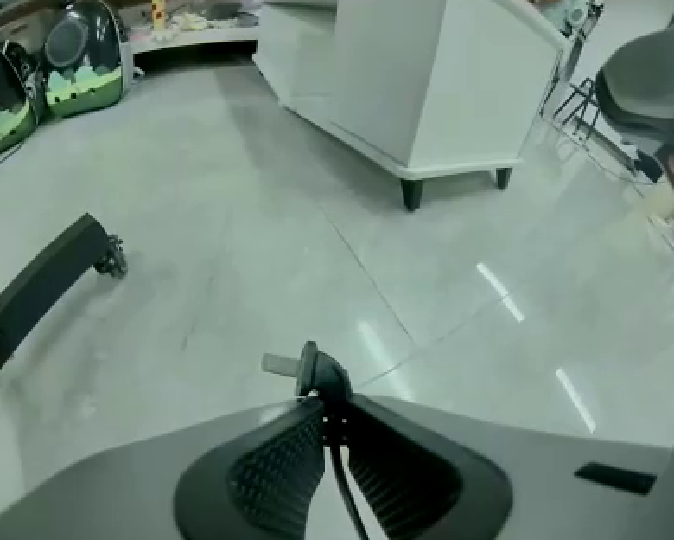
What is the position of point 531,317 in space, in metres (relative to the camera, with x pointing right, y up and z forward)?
(0.362, -0.089, 0.420)

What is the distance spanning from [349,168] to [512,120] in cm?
39.7

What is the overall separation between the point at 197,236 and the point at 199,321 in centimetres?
15.2

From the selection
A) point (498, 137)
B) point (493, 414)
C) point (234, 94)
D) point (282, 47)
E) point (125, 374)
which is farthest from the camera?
point (234, 94)

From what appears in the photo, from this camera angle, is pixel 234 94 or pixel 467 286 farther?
pixel 234 94

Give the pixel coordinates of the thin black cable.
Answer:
(341, 475)

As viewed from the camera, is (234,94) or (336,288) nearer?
(336,288)

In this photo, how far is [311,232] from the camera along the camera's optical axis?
1.426ft

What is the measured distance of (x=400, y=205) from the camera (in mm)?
521

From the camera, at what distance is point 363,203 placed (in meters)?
0.50

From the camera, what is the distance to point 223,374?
28.1cm

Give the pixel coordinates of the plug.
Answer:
(277, 364)

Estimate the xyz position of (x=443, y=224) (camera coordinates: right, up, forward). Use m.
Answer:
(0.220, 0.094, 0.514)

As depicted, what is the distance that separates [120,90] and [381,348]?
116.9cm

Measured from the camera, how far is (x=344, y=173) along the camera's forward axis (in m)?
0.56

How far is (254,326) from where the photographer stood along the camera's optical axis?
1.061 ft

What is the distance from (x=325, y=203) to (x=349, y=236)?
0.09 m

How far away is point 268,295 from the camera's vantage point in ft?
1.16

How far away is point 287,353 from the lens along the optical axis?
1.014ft
